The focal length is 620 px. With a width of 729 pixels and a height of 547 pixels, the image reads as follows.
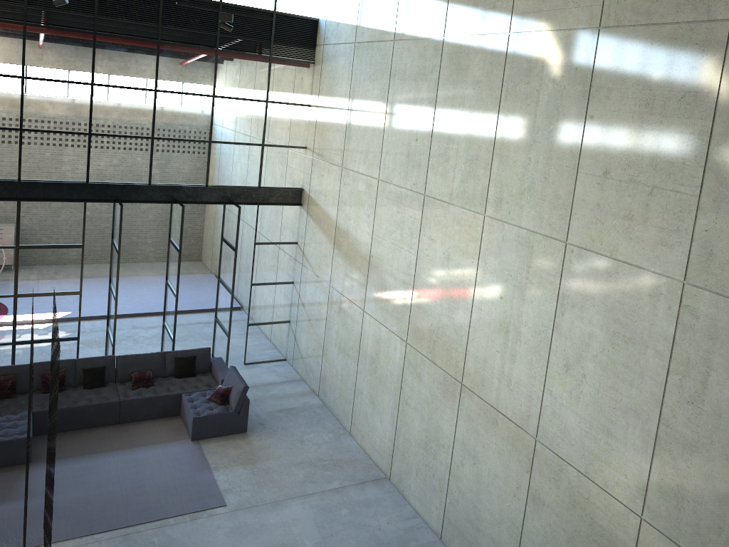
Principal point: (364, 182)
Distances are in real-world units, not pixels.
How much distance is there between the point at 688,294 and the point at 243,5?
31.0 ft

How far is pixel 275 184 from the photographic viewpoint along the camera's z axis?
13.0m

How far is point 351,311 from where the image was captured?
36.5 ft

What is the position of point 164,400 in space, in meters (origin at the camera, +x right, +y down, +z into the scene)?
(-3.47, 3.78, 10.83)

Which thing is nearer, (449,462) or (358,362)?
(449,462)

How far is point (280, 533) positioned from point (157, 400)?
356cm

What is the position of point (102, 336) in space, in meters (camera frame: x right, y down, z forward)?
(-5.86, 3.45, 13.96)

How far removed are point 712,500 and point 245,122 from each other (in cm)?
975

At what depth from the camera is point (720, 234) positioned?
5262 millimetres

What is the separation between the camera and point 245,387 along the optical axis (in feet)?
34.7

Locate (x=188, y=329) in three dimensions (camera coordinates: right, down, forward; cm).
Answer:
(-420, 351, 1489)

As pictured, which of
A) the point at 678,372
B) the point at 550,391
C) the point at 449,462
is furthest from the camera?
the point at 449,462

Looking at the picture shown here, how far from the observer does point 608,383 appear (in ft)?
20.4

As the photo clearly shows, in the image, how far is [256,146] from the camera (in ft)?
41.5

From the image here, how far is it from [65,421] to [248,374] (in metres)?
3.71

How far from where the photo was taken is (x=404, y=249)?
965 centimetres

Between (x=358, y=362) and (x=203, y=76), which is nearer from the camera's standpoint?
(x=358, y=362)

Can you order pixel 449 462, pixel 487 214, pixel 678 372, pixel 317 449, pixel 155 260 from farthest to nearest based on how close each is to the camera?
pixel 155 260, pixel 317 449, pixel 449 462, pixel 487 214, pixel 678 372

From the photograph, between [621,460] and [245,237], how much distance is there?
39.3 feet

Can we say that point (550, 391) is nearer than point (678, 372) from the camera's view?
No

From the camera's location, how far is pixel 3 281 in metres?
10.9

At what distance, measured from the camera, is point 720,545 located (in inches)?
204

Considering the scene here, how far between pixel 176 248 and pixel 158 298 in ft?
17.0
